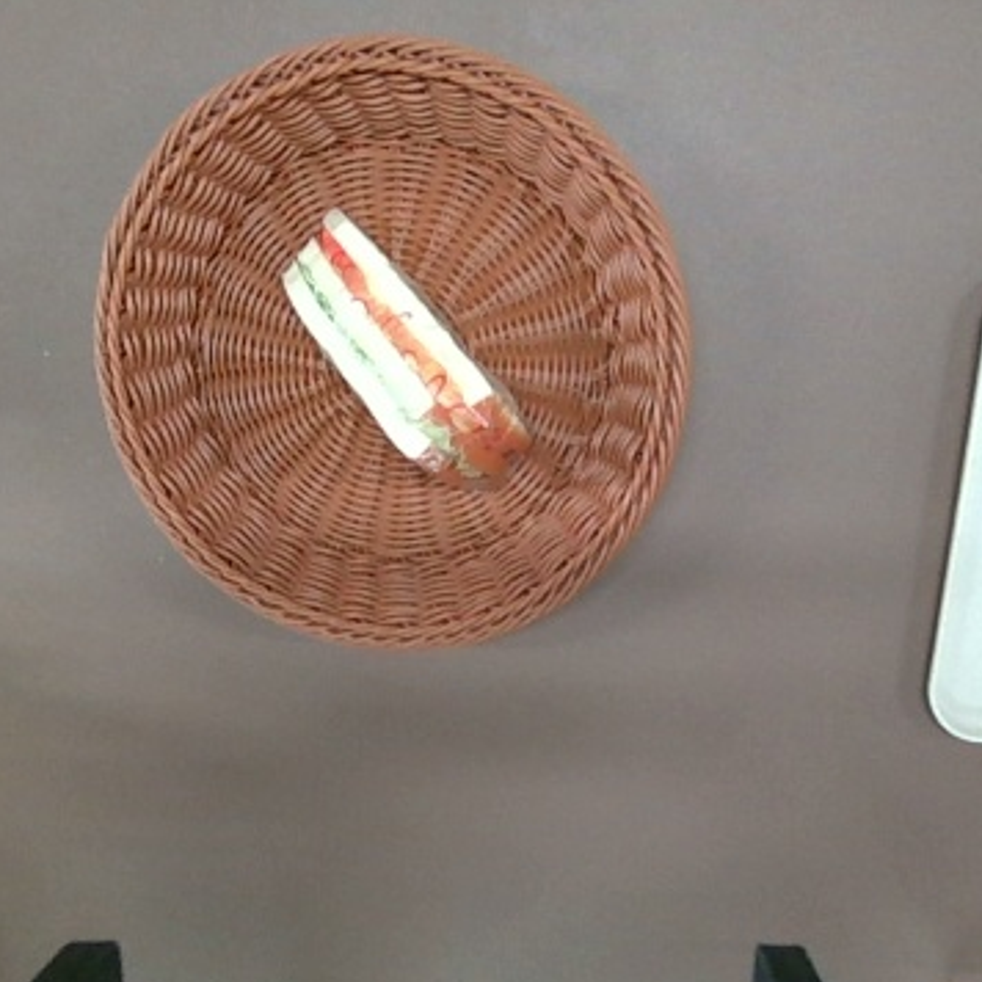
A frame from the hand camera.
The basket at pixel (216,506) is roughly 29 cm across.
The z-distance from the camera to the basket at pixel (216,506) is 57 cm.
